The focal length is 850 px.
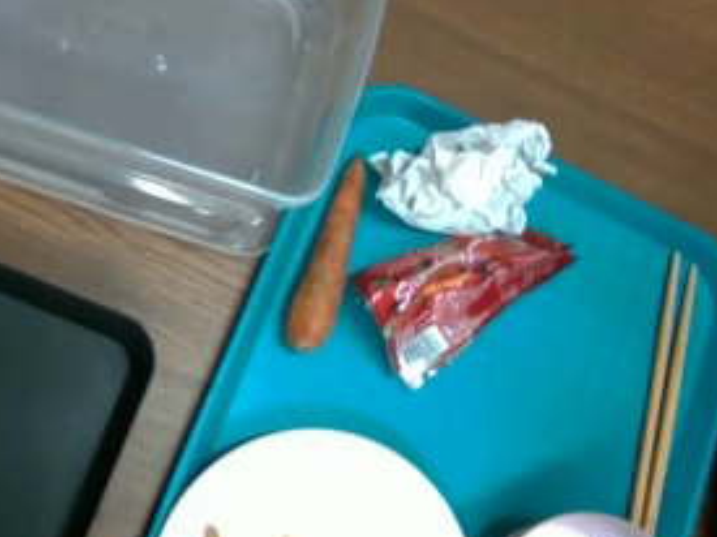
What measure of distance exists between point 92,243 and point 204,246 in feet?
0.219

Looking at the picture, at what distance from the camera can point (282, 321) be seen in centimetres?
50.3

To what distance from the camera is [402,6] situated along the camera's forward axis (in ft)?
1.893

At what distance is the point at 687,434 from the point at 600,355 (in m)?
0.072

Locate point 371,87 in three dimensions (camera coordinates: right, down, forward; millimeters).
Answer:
(6, -113, 540)

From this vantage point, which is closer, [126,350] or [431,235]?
[126,350]

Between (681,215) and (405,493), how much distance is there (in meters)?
0.275

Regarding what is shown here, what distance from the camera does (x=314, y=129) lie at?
1.575 ft

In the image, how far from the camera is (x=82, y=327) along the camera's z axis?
46.4 cm

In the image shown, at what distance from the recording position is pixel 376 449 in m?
0.493

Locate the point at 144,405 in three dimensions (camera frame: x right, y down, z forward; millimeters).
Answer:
(-122, 78, 470)

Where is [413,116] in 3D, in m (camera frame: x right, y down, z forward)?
(0.032, -0.096, 0.552)

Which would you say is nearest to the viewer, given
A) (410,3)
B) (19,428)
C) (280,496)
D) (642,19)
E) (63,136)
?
(63,136)

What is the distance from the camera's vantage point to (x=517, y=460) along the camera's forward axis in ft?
1.771

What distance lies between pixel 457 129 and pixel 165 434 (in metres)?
0.264

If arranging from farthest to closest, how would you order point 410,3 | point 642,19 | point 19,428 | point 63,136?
1. point 642,19
2. point 410,3
3. point 19,428
4. point 63,136

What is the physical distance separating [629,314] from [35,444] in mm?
380

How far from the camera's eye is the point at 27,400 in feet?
1.462

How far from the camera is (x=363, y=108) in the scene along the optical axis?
1.773 ft

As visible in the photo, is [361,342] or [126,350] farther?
[361,342]

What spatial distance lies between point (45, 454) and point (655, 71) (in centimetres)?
48.0

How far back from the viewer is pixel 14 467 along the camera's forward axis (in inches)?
17.20

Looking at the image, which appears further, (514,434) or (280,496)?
(514,434)
